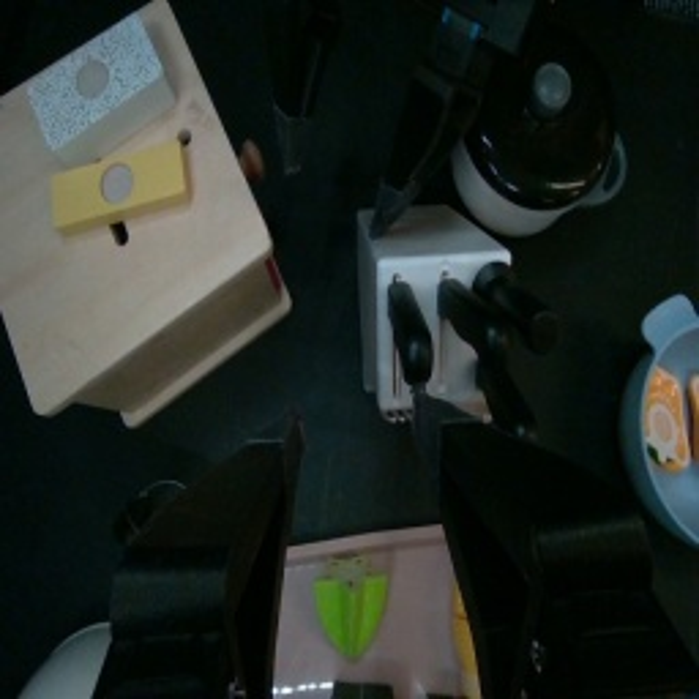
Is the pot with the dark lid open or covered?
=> Covered
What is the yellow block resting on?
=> The light wooden box
How much further from the camera does point (569, 290) appear to be than point (438, 266)?
=> Around 12.6 cm
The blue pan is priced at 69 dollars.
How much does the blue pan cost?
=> 69 dollars
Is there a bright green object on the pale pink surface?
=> Yes, there is
What is the distance between the black pot at (536, 151) and point (217, 176), measured point to point?
=> Around 20.9 cm
Please report the distance between the lens and the black pot at (536, 151).
=> Around 28.9 cm
